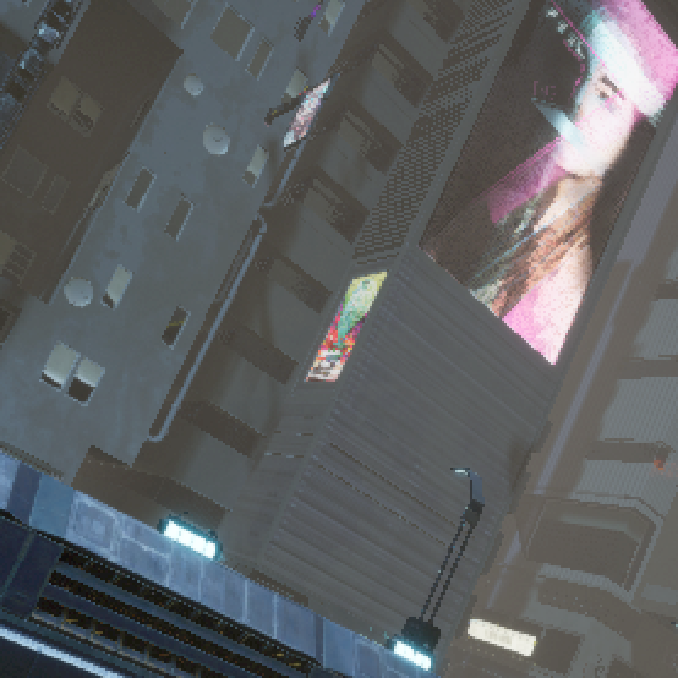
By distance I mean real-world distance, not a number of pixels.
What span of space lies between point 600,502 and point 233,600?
144 ft

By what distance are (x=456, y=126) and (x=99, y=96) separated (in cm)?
1258

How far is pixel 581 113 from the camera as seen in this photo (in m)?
47.9

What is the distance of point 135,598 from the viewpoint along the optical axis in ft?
35.8

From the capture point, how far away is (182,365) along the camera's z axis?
27.0 m

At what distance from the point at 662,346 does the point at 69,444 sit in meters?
44.0

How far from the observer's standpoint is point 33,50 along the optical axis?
2073 centimetres

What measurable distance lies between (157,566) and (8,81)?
14731 millimetres

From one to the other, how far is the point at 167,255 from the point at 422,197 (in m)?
9.52

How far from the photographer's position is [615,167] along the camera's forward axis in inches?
1501

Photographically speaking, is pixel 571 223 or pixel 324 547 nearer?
pixel 324 547

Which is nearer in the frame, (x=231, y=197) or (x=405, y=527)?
(x=231, y=197)

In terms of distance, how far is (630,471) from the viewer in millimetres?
51785

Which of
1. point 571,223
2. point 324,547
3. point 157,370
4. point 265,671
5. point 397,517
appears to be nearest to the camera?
point 265,671

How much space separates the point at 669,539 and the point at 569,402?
11832mm

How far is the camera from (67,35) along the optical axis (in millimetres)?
23435

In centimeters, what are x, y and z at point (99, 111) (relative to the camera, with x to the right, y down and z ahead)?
(-866, -788, 2867)

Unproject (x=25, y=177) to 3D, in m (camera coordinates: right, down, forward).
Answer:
(-10.81, -5.46, 26.85)

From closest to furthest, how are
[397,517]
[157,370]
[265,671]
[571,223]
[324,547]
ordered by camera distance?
[265,671]
[157,370]
[324,547]
[397,517]
[571,223]

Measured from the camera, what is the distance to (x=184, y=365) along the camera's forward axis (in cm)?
2680

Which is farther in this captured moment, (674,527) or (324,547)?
(674,527)

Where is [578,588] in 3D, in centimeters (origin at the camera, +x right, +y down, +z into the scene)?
(1454, 1570, 4989)

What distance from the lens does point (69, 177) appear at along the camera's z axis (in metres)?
27.7
